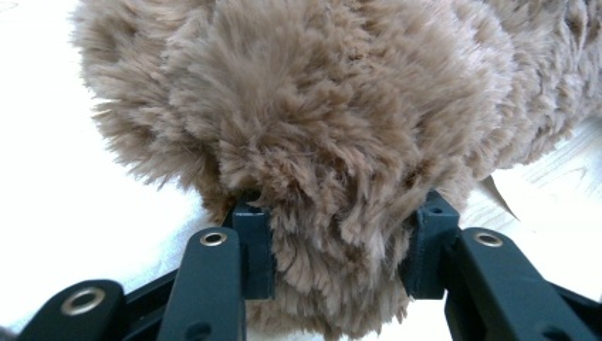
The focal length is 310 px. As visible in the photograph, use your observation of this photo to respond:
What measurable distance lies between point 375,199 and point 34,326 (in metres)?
0.072

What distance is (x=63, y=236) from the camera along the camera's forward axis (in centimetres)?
13.8

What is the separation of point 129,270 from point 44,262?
0.035 meters

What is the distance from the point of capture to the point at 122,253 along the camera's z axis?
0.458 feet

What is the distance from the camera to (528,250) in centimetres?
19.0

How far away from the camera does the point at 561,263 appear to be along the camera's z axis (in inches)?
7.50

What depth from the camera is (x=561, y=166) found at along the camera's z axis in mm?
235

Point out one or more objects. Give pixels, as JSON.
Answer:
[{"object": "thick plush lobe", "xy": [320, 164]}]

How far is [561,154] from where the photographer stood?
0.243 m

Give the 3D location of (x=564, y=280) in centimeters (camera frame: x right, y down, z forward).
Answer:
(15.9, 6.6, 18.5)

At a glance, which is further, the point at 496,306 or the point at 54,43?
the point at 54,43

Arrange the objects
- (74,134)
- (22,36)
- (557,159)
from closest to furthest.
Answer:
1. (74,134)
2. (22,36)
3. (557,159)

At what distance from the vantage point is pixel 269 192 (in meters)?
0.082

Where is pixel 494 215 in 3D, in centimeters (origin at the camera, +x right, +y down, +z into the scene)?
(12.5, 2.9, 19.8)

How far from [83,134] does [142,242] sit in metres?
0.070

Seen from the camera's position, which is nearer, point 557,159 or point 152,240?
point 152,240

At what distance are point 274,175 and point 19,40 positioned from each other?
0.674 ft

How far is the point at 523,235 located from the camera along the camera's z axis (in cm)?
19.5
